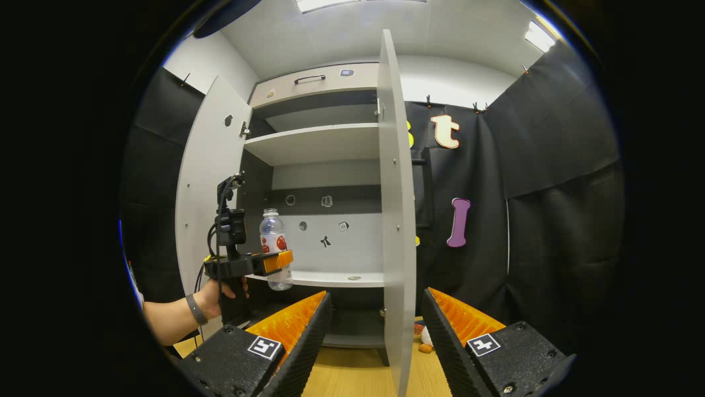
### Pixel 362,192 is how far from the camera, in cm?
80.1 centimeters

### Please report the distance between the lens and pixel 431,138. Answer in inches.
41.3 inches

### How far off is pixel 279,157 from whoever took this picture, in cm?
76.3 centimeters

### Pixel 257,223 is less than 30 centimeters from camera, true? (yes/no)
no

